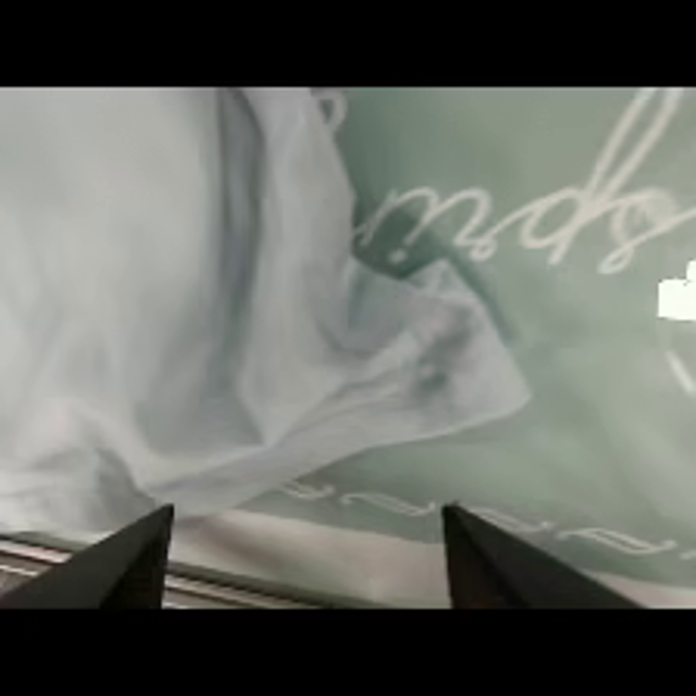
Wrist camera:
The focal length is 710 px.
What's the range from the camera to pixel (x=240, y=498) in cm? 27.5cm
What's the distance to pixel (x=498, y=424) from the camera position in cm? 21.7cm
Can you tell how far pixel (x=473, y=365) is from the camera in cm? 20.4cm
